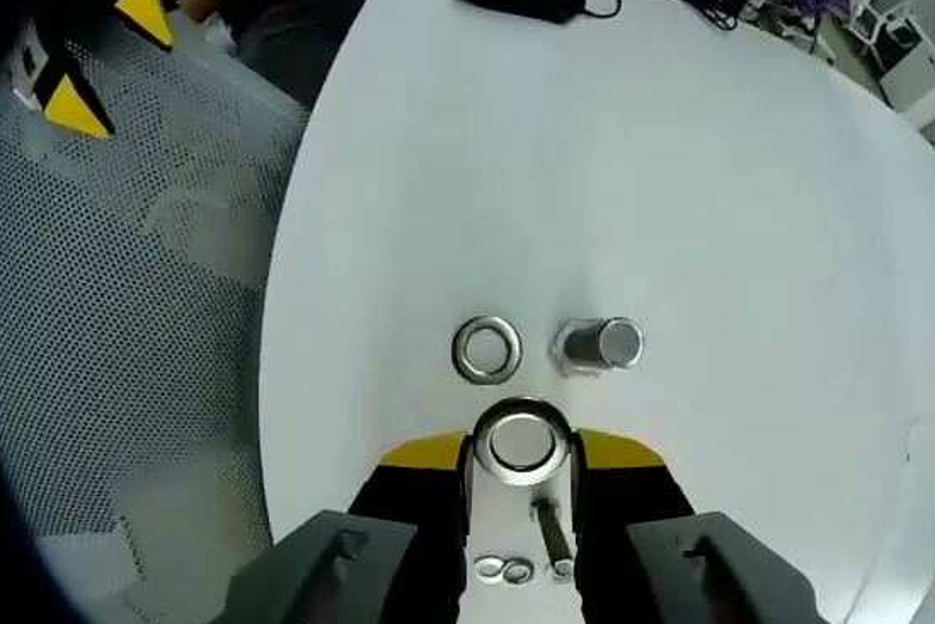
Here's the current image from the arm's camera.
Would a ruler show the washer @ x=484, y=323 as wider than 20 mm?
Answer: yes
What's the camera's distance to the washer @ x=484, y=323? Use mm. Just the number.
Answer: 190
